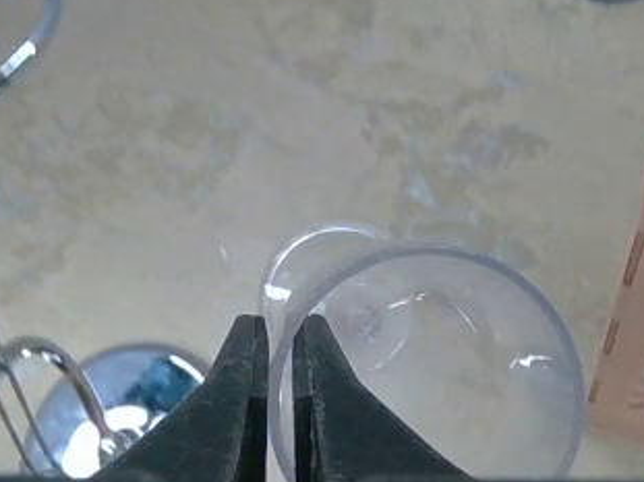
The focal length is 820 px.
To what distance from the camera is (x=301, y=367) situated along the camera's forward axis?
0.115 meters

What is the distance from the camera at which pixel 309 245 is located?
0.545 m

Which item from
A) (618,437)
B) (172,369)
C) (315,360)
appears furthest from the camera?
(172,369)

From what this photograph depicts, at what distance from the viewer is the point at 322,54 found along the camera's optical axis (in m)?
0.617

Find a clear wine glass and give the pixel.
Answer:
[442,363]

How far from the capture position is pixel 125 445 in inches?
18.70

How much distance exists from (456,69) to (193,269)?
9.22 inches

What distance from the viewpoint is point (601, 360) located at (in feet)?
1.174

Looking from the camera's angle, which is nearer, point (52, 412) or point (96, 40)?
point (52, 412)

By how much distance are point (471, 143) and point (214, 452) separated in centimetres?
49.1

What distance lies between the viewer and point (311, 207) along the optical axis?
0.558 metres

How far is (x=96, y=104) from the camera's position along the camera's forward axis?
0.642 metres

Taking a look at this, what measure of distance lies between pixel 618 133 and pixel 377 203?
0.162 meters

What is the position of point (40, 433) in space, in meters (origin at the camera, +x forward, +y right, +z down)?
(0.505, -0.178, 0.122)

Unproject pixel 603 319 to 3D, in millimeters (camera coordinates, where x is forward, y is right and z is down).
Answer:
(484, 165, 46)

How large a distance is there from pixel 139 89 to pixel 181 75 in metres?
0.035

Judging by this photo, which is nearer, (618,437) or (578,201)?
(618,437)

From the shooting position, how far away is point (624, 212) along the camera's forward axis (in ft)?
1.677
